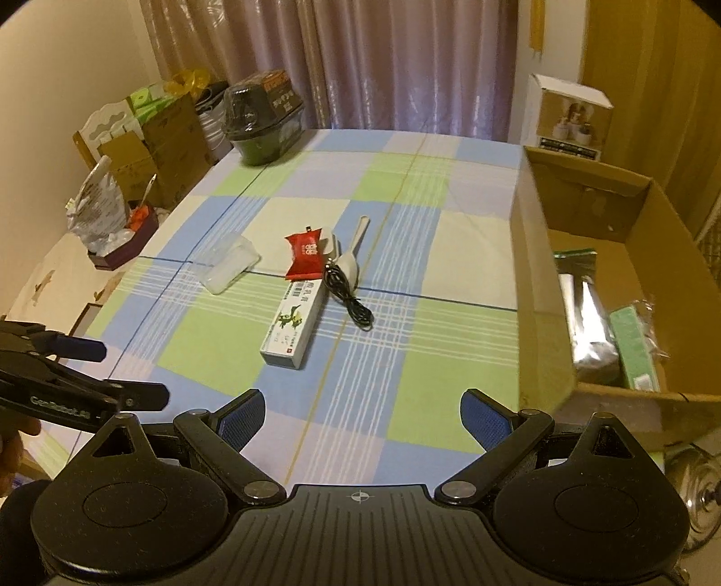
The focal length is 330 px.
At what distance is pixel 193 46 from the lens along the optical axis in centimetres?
120.6

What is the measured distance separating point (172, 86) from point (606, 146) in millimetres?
1634

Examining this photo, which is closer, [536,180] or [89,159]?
[536,180]

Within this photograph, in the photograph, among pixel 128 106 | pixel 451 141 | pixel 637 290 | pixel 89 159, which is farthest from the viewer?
pixel 128 106

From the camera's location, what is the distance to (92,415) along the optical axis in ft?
0.427

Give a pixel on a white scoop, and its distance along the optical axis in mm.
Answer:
[350, 259], 417 mm

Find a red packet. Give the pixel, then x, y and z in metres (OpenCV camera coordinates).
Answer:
[307, 254], at (-0.060, -0.069, 0.389)

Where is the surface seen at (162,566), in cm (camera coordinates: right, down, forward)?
(-2.9, 3.8, 3.3)

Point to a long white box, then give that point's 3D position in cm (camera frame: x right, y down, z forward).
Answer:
(294, 319), at (-6.8, 0.7, 35.8)

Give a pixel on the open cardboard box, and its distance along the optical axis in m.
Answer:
[536, 275], 0.283 m

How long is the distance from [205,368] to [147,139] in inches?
41.34

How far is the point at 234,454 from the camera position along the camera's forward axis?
0.227ft

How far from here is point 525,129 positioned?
0.520 metres

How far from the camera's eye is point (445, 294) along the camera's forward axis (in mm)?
392

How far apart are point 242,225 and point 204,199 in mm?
151

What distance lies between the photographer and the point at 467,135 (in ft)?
4.513

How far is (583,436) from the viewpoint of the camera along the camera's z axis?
0.224 ft

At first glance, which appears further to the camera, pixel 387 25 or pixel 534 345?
pixel 387 25

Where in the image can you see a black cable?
(348, 298)

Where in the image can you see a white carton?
[570, 117]

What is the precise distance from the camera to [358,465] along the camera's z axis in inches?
11.08

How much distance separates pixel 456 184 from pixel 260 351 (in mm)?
410

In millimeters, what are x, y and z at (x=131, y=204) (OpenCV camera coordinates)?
(-899, -430, 1075)
